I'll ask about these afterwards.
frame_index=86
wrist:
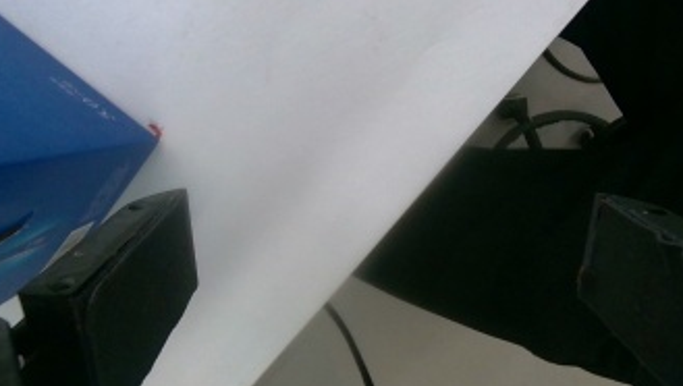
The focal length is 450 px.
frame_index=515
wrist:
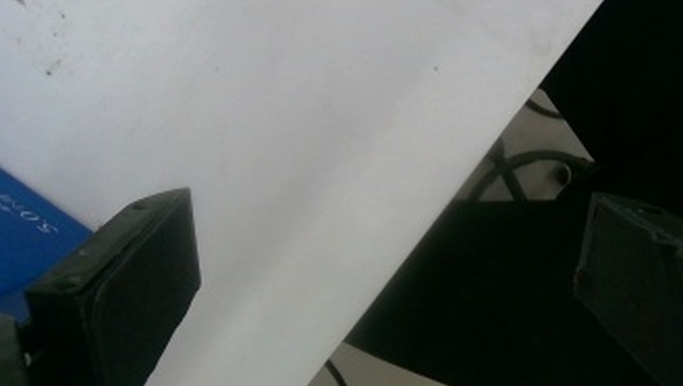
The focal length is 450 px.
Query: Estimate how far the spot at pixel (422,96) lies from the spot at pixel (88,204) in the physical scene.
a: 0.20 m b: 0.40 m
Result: a
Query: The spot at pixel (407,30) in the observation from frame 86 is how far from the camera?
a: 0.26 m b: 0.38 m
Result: a
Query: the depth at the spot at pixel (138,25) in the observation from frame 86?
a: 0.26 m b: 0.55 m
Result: a
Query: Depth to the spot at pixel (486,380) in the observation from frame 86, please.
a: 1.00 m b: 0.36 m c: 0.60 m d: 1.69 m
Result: a
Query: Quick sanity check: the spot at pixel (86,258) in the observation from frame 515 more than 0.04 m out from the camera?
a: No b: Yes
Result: b
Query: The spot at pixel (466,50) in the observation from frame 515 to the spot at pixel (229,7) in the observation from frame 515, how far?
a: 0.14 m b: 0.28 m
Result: a
